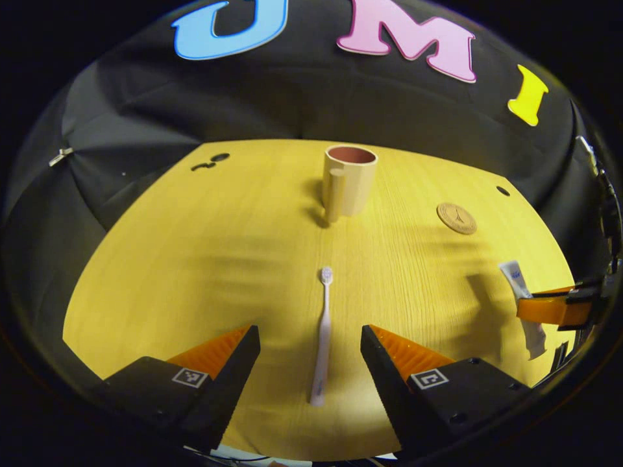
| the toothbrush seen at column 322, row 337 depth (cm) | 18.4 |
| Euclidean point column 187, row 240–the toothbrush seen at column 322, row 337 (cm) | 24.5 |
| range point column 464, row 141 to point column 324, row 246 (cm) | 58.7 |
